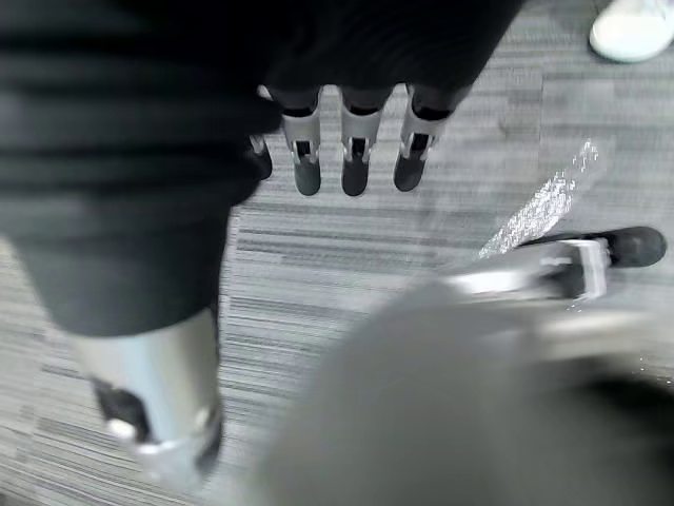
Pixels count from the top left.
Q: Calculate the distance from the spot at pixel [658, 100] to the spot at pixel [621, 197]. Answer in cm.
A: about 18.0 centimeters
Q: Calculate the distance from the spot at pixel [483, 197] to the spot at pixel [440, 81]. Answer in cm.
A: about 56.4 centimeters
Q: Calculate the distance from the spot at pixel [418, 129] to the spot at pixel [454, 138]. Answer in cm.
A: about 53.2 centimeters
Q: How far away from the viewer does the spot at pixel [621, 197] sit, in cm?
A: about 51.7 centimeters
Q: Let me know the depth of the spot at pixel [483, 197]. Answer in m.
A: about 0.578 meters
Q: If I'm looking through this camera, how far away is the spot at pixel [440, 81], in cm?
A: about 8.0 centimeters
